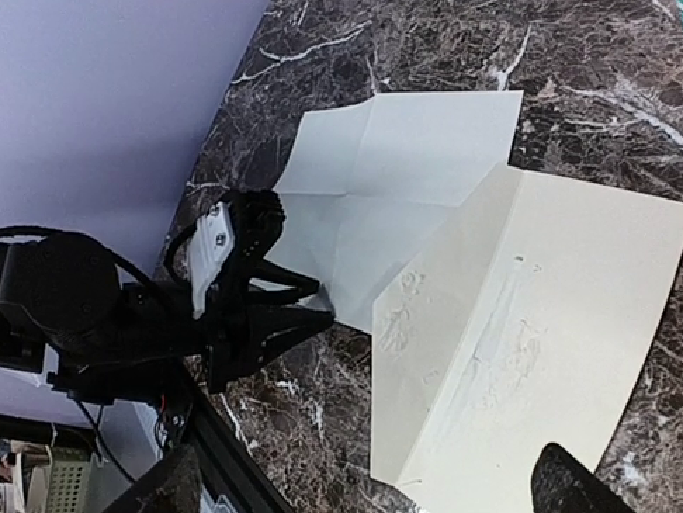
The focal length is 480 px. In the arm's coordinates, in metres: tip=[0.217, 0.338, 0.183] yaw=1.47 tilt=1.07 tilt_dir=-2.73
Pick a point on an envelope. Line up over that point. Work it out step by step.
Envelope: pixel (516, 325)
Going straight down, the gripper lands at: (596, 435)
Gap right in the picture ≈ -0.041 m
Gap up in the picture ≈ 0.066 m
Picture right, in the arm's axes = (cos(yaw), sin(yaw)) = (cos(1.47), sin(1.47)) = (0.101, 0.995)
Picture up, in the arm's axes = (-sin(yaw), cos(yaw)) = (-0.995, 0.101)
Move = gap right × picture right + gap up × picture up = -0.041 × (0.101, 0.995) + 0.066 × (-0.995, 0.101) = (-0.070, -0.034) m
Goal = tip + move = (0.217, 0.338) + (-0.070, -0.034) = (0.147, 0.304) m
Length of the move = √((-0.070)² + (-0.034)²) = 0.078 m
Lined up to begin with (within 0.02 m)? 0.078 ≥ 0.02, so no
